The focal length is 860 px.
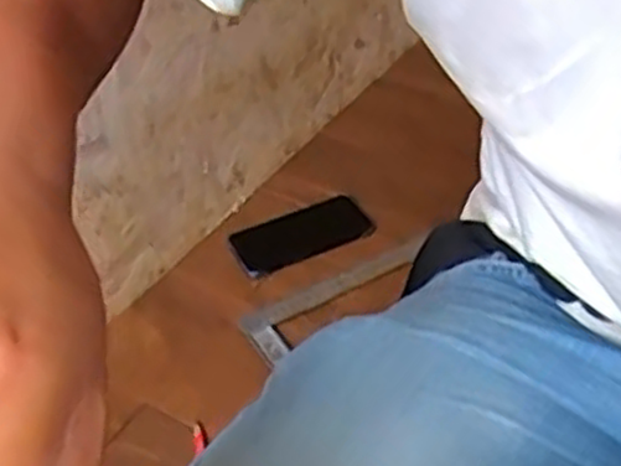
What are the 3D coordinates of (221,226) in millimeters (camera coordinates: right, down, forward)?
(-103, -8, 1000)

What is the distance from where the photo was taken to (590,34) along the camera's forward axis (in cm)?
26.8

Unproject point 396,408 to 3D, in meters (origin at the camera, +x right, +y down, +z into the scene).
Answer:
(0.038, 0.077, 0.378)

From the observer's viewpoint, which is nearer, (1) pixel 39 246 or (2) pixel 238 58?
(1) pixel 39 246

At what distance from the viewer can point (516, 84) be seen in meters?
0.30

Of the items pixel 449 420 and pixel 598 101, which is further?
pixel 449 420

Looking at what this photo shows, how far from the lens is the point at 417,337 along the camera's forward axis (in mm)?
422

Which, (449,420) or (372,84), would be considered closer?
(449,420)

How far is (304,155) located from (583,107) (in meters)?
0.81

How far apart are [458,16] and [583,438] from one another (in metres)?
0.22

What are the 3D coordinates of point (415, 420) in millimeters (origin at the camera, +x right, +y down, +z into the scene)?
(46, 82, 374)

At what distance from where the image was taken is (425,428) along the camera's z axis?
37.2 cm

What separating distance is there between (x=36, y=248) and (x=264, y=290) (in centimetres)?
68.0

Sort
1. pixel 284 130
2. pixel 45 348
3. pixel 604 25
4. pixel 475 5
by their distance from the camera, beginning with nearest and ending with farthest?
pixel 45 348, pixel 604 25, pixel 475 5, pixel 284 130

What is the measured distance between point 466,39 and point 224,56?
2.058 feet

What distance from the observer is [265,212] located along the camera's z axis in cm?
102.6

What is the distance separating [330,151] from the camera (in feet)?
3.61

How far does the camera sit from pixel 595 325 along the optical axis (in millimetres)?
487

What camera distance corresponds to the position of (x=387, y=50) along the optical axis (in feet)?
3.89

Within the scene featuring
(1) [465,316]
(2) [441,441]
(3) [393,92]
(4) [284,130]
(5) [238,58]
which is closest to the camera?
(2) [441,441]

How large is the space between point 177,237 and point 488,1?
696mm

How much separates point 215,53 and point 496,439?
0.60m

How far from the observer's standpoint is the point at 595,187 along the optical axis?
1.021 feet
